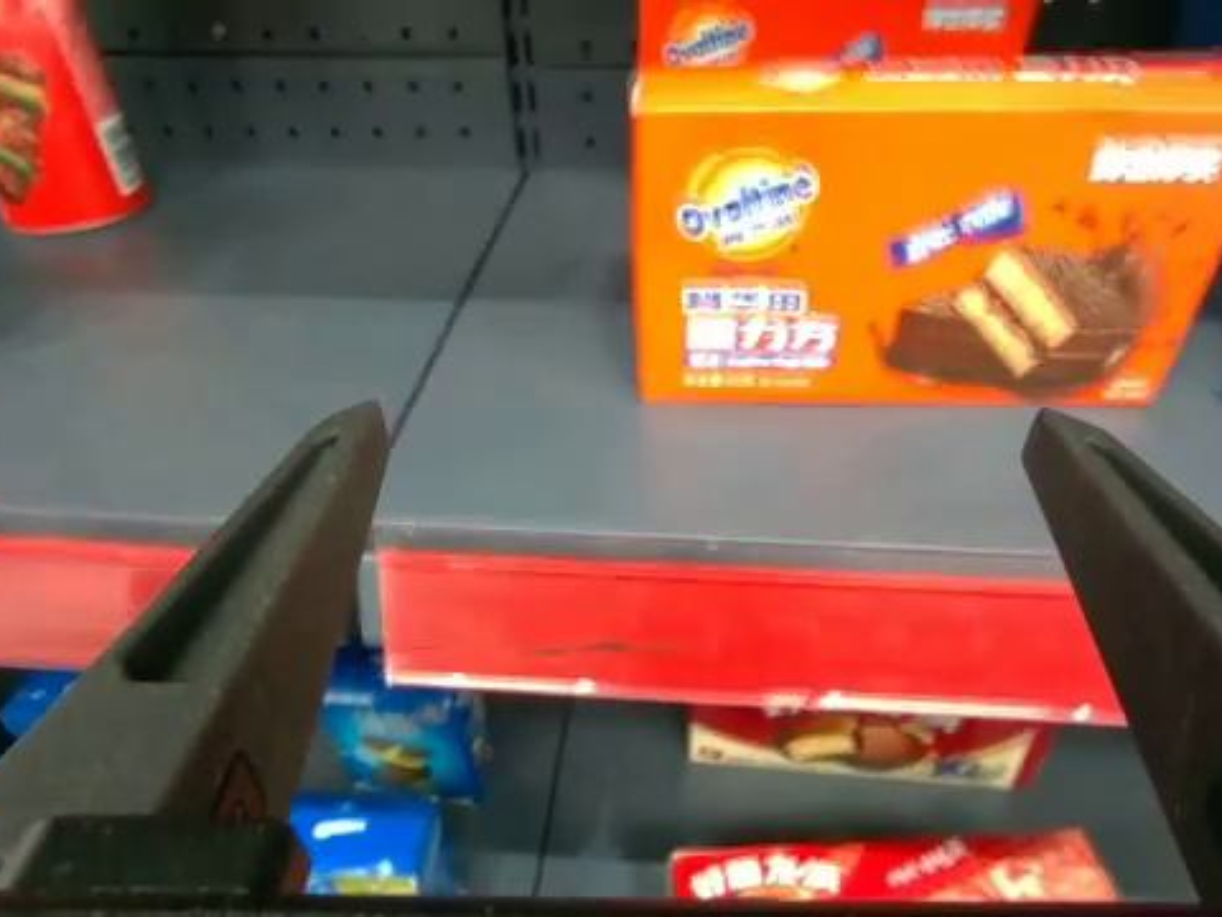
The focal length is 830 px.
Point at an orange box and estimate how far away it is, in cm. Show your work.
Position in the image: (938, 227)
Endpoints: (961, 62), (961, 401)
Size in pixels = 401 − 62 = 339 px
True size ≈ 10.8 cm
Depth = focal length × true size / size in pixels = 830 × 10.8 / 339 = 26.4 cm
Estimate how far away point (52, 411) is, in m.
0.295
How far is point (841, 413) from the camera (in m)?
0.291
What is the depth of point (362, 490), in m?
0.113
